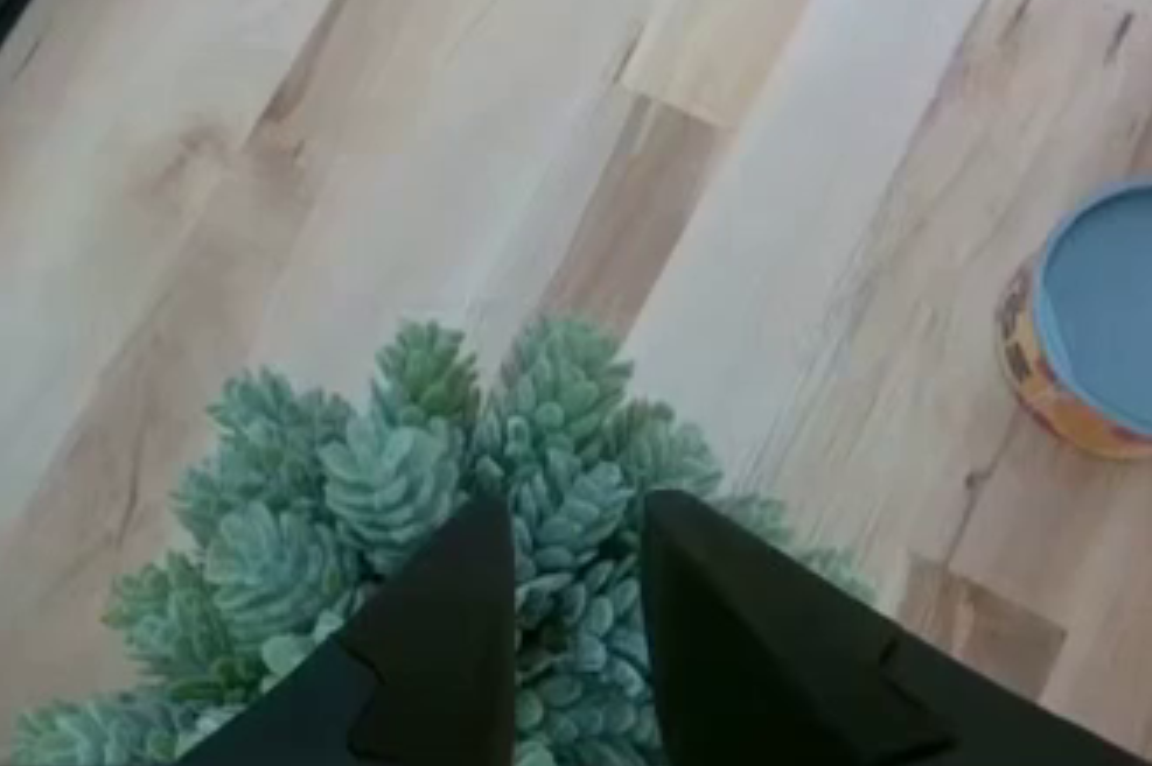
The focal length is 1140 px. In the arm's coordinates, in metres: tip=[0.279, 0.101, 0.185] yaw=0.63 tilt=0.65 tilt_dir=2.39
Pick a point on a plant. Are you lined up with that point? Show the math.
Plant: at (330, 480)
Where the gripper would land, going straight down: (604, 604)
Error right in the picture ≈ -0.042 m
Error up in the picture ≈ 0.018 m
Picture right, in the arm's axes = (cos(yaw), sin(yaw)) = (cos(0.63), sin(0.63)) = (0.808, 0.589)
Picture up, in the arm's axes = (-sin(yaw), cos(yaw)) = (-0.589, 0.808)
Move = error right × picture right + error up × picture up = -0.042 × (0.808, 0.589) + 0.018 × (-0.589, 0.808) = (-0.045, -0.010) m
New position = tip + move = (0.279, 0.101) + (-0.045, -0.010) = (0.234, 0.091) m
Length of the move = √((-0.045)² + (-0.010)²) = 0.046 m
Lined up (within 0.02 m)? 0.046 ≥ 0.02, so no
